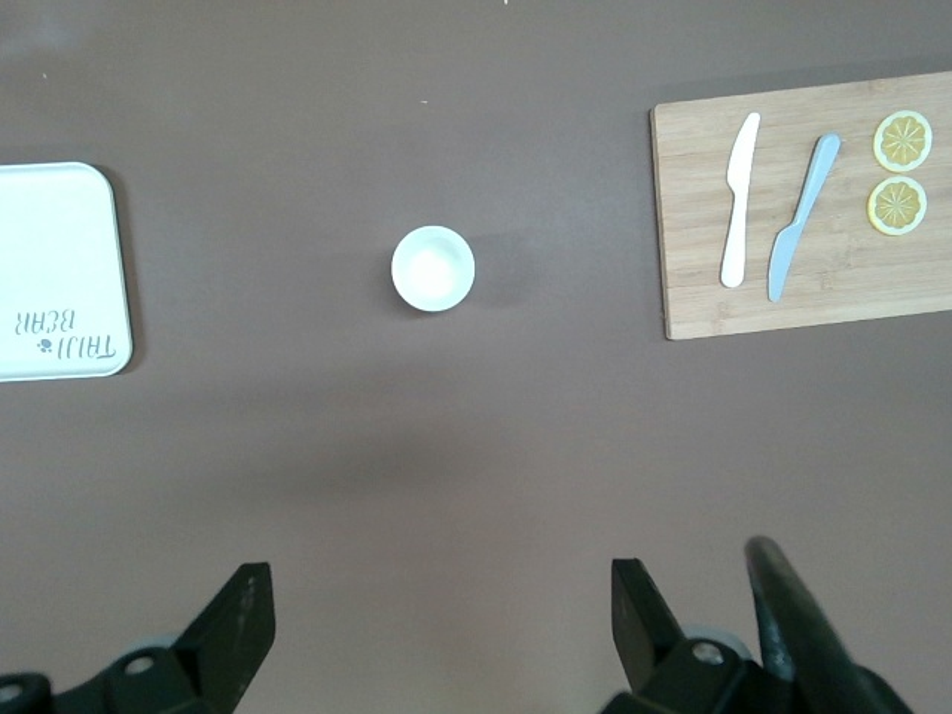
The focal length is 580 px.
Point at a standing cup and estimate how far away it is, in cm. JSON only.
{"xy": [435, 267], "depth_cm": 55.4}
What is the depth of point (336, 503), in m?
0.636
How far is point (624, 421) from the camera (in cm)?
62.6
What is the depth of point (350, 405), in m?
0.622
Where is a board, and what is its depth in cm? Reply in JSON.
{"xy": [838, 246], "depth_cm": 59.3}
